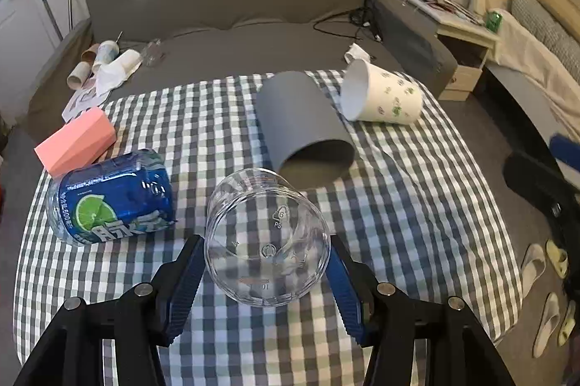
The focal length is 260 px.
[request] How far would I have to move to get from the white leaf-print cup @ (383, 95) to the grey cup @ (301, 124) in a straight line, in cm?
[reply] 10.9 cm
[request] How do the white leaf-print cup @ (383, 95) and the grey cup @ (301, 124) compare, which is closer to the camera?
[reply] the grey cup
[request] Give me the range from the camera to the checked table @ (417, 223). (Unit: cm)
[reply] 20.3 cm
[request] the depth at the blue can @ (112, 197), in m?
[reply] 0.167 m
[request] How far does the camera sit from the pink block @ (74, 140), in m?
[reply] 0.221 m
